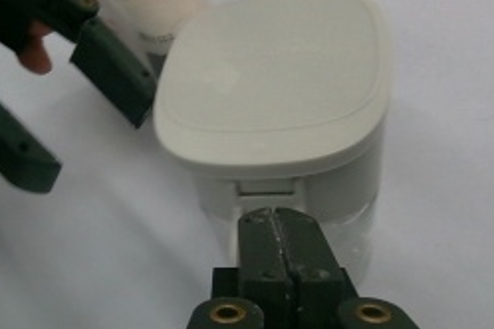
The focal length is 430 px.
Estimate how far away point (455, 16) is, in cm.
31.7
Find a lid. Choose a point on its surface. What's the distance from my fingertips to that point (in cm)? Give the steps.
Where the fingertips would meet: pixel (273, 248), depth ~ 11.2 cm
Lid: pixel (272, 98), depth ~ 13.3 cm
Forward = object depth - fingertip depth = 13.3 - 11.2 = 2.1 cm
Right of the fingertips ~ 0.2 cm
Down from the fingertips ~ -4.5 cm
Distance = sqrt(forward**2 + right**2 + down**2) = sqrt(2.1**2 + 0.2**2 + (-4.5)**2) = 5.0 cm
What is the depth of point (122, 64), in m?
0.168
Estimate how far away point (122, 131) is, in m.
0.315
